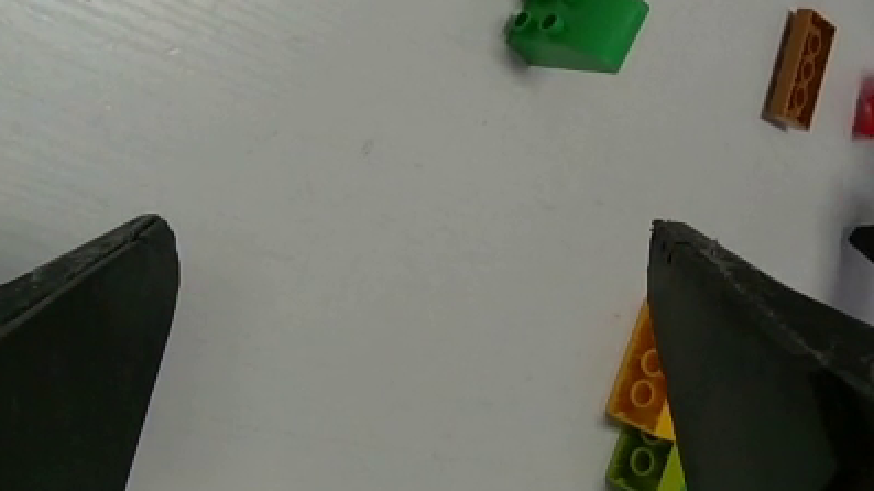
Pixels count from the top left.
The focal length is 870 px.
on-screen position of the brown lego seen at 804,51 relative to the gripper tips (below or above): Above.
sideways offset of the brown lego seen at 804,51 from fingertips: Right 209 mm.
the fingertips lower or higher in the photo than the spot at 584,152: Lower.
